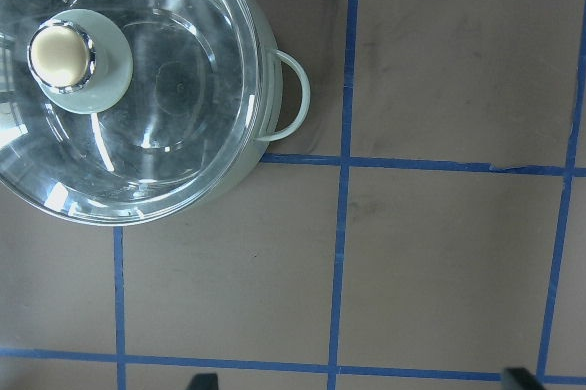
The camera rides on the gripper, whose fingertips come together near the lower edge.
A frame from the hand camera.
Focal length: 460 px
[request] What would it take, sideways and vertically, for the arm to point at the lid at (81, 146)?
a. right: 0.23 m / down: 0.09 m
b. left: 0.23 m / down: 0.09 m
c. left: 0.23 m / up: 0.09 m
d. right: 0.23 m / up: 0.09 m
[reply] c. left: 0.23 m / up: 0.09 m
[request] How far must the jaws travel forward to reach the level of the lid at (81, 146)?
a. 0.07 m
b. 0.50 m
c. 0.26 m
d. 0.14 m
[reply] c. 0.26 m
